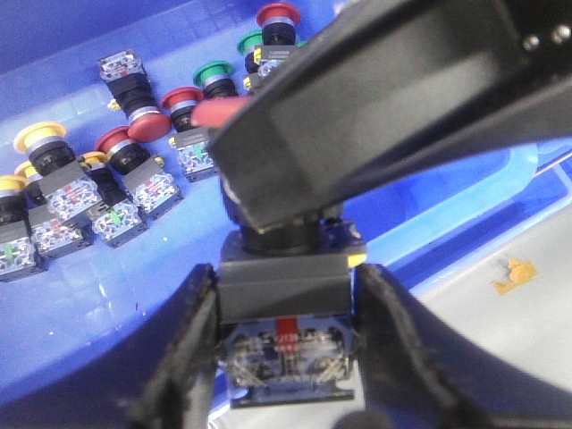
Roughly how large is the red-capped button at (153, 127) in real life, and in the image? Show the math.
True size ≈ 3.4 cm
Edge pixels: (130, 127), (170, 127)
Size in pixels = 170 - 130 = 40 px
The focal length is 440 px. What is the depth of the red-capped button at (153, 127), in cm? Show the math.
Distance = focal length * true size / size in pixels = 440 * 3.4 / 40 = 37.4 cm
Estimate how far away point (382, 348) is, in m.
0.09
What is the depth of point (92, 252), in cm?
36.8
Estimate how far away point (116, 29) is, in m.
0.43
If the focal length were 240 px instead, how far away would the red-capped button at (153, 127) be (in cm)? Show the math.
Distance = focal length * true size / size in pixels = 240 * 3.4 / 40 = 20.4 cm
